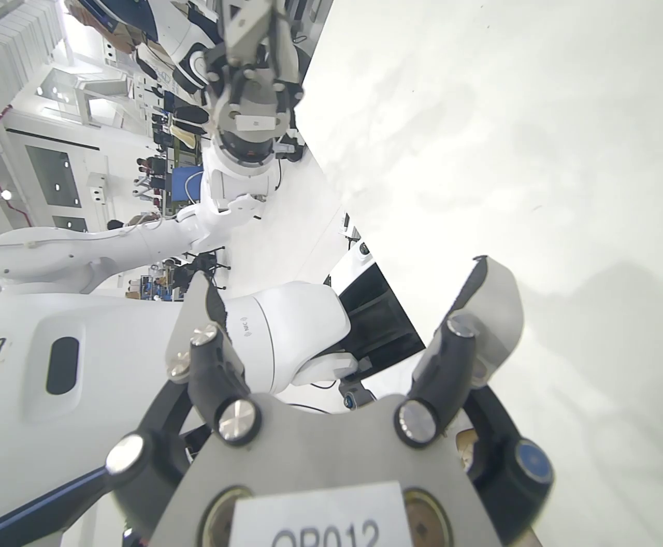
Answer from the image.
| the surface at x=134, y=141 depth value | 390 cm |
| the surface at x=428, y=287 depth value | 29 cm |
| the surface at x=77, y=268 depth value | 42 cm |
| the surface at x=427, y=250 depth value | 29 cm |
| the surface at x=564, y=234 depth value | 19 cm |
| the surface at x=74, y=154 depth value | 374 cm |
